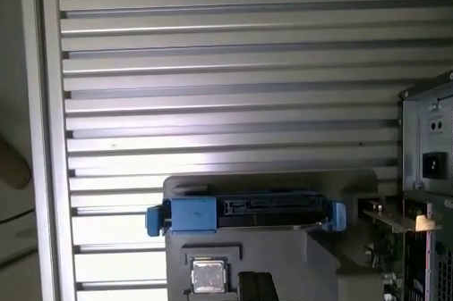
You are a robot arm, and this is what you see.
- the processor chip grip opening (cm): 3.4
